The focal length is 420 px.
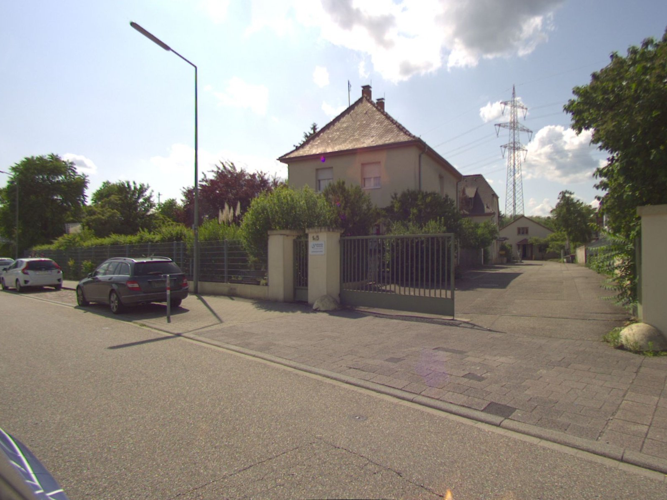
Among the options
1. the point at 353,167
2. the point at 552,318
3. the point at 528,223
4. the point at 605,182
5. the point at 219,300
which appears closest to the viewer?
the point at 605,182

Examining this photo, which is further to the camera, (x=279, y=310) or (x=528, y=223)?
(x=528, y=223)

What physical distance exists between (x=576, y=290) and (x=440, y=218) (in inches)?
271

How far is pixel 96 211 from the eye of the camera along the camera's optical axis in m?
45.7

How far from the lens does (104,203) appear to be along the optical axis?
154ft

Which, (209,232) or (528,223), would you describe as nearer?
(209,232)

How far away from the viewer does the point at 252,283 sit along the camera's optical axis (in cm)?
1367

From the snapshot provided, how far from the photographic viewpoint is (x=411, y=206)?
19800mm

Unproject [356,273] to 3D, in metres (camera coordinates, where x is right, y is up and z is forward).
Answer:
(0.62, -0.61, 11.13)

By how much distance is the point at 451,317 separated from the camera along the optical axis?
30.5ft

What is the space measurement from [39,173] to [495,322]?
46.2 meters

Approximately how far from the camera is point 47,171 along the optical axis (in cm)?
4089

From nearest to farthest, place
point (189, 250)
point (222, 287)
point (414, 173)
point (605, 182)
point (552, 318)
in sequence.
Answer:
point (605, 182) < point (552, 318) < point (222, 287) < point (189, 250) < point (414, 173)

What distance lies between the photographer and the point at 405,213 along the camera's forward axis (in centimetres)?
2069

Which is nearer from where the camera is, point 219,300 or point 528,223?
point 219,300

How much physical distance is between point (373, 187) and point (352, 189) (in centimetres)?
675

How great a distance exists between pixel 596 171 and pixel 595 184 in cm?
26

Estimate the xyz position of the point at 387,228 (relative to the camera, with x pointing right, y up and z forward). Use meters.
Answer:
(2.59, 1.00, 19.51)

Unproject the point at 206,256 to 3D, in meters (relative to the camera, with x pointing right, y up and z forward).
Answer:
(-4.86, -0.26, 16.18)

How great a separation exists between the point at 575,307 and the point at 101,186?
54.3m

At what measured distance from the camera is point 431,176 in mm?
24764

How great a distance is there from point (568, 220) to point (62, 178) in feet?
192

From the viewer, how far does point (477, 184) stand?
5419 cm
